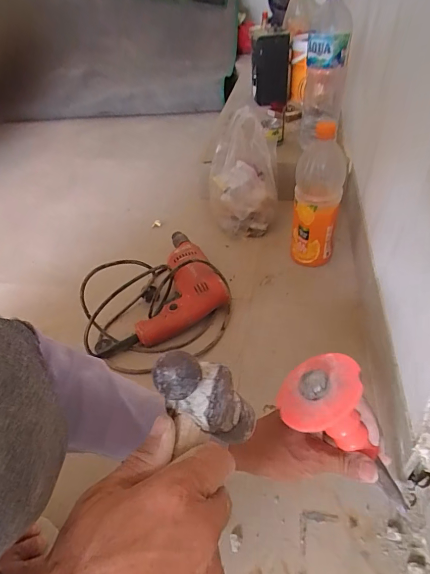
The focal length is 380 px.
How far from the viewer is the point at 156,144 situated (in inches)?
49.12

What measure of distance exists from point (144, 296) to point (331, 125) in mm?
437

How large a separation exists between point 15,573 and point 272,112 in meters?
1.246

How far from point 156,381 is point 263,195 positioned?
0.663m

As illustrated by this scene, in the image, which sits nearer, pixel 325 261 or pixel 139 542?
pixel 139 542

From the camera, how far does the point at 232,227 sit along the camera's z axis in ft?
2.729

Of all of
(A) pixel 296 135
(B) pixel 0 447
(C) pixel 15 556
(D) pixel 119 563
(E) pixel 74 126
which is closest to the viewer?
(B) pixel 0 447

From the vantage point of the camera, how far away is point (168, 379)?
208mm

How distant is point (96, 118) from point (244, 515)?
146.1 centimetres

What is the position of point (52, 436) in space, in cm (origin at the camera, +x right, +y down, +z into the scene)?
(-7.1, 6.5, 16.5)

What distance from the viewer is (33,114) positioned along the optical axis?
150.7cm

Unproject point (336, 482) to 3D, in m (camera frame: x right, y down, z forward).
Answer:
(0.144, 0.231, 0.446)

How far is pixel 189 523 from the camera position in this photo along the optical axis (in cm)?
17.6

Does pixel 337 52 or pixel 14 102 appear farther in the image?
pixel 14 102

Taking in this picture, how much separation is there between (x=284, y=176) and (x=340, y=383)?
2.506 ft

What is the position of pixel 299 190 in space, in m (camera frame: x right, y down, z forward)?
(0.154, -0.177, 0.691)

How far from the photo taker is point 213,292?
0.646 meters

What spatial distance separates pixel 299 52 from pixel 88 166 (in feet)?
2.755

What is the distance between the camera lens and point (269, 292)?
722 mm

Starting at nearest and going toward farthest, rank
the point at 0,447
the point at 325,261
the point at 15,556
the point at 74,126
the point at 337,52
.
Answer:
the point at 0,447 → the point at 15,556 → the point at 325,261 → the point at 337,52 → the point at 74,126

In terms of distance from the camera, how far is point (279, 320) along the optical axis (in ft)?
2.178

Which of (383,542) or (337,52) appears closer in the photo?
(383,542)

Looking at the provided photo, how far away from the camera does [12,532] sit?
0.149 meters
